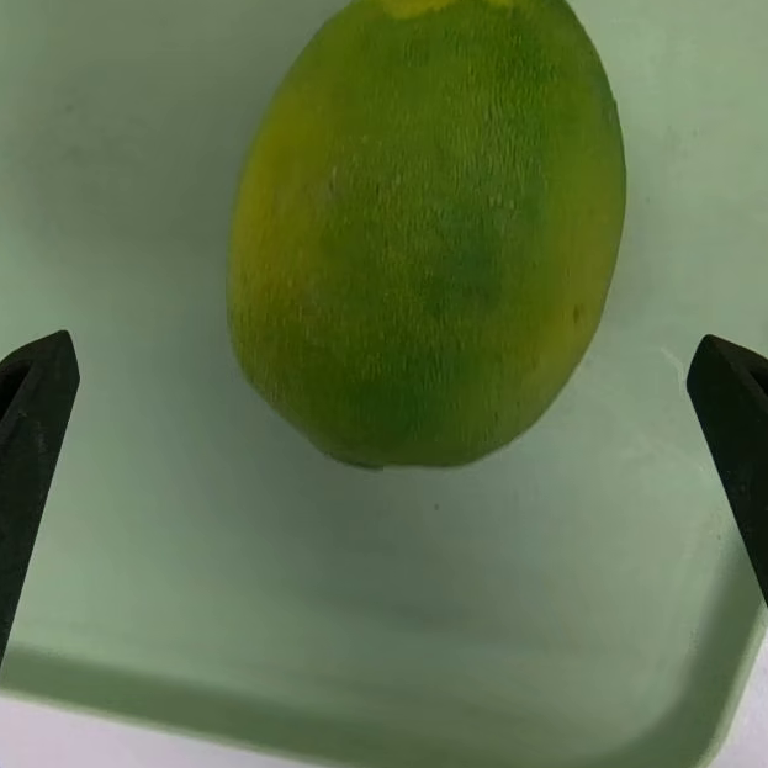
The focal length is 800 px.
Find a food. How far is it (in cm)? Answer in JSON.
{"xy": [433, 186], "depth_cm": 10.9}
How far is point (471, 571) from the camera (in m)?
0.194
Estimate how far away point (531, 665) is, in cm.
20.0
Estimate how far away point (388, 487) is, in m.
0.191
